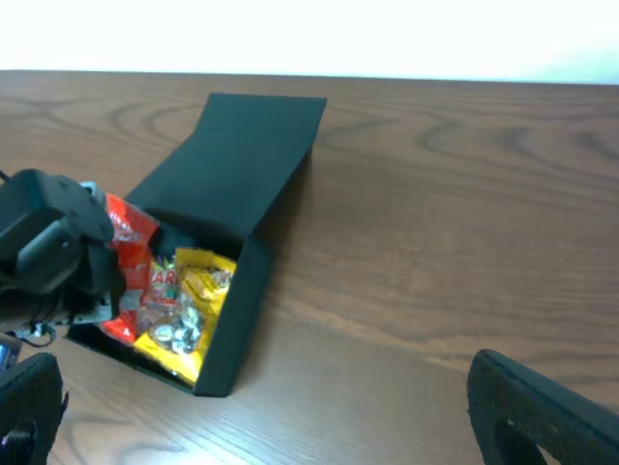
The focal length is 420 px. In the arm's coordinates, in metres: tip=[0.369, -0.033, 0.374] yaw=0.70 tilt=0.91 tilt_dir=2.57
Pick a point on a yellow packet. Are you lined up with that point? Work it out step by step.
Yellow packet: at (204, 269)
Going straight down, the gripper lands at: (394, 412)
Error right in the picture ≈ -0.207 m
Error up in the picture ≈ 0.163 m
Picture right, in the arm's axes = (cos(yaw), sin(yaw)) = (cos(0.70), sin(0.70)) = (0.765, 0.644)
Picture up, in the arm's axes = (-sin(yaw), cos(yaw)) = (-0.644, 0.765)
Move = error right * picture right + error up * picture up = -0.207 * (0.765, 0.644) + 0.163 * (-0.644, 0.765) = (-0.263, -0.009) m
Target = tip + move = (0.369, -0.033) + (-0.263, -0.009) = (0.106, -0.042) m
Distance to move = sqrt((-0.263)^2 + (-0.009)^2) = 0.263 m
Lined up (within 0.02 m)? 0.263 >= 0.02, so no
